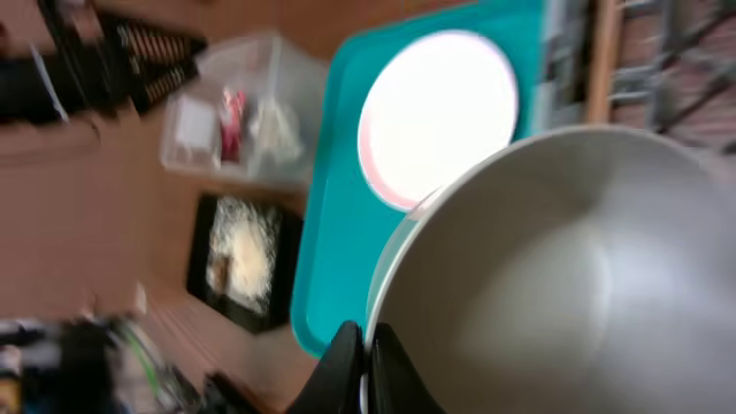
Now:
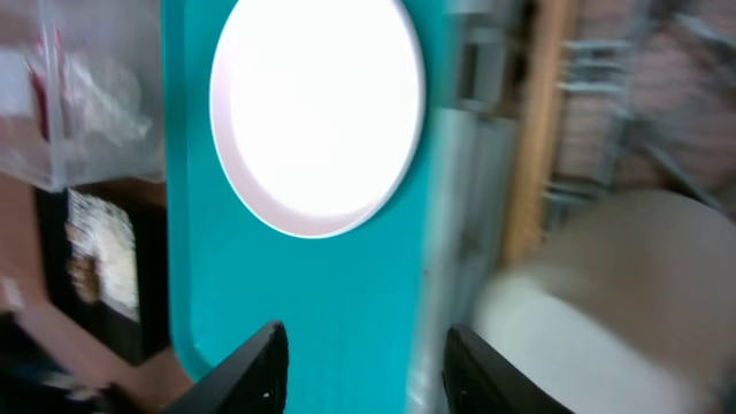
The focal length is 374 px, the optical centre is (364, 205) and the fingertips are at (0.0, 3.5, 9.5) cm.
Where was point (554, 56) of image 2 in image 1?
[605, 71]
